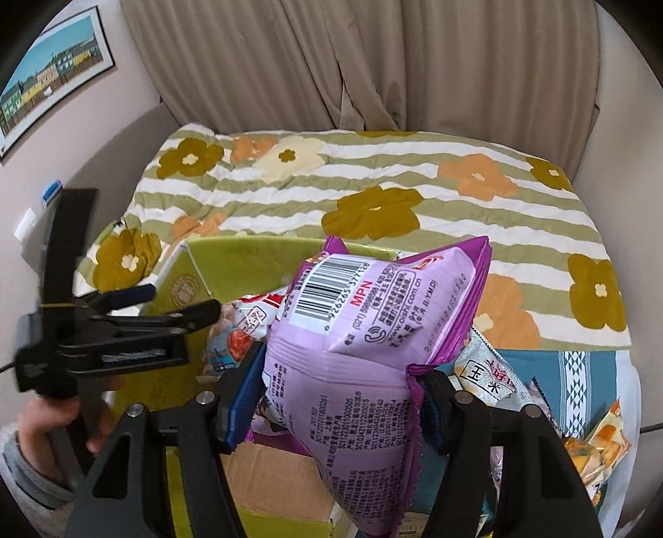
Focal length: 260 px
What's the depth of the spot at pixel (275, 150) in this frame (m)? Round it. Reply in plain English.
The camera sees the spot at pixel (275, 150) at a depth of 0.88 meters.

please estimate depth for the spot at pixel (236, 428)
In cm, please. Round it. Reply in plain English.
Looking through the camera, the spot at pixel (236, 428) is about 7 centimeters away.

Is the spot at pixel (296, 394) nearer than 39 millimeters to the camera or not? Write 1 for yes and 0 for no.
0

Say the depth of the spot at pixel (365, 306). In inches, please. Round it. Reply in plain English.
The spot at pixel (365, 306) has a depth from the camera of 3 inches.

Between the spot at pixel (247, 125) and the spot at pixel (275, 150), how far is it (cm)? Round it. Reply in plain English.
Measured in 3D, the distance from the spot at pixel (275, 150) to the spot at pixel (247, 125) is 48 centimeters.

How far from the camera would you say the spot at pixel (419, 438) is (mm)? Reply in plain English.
The z-distance from the camera to the spot at pixel (419, 438) is 77 millimeters.

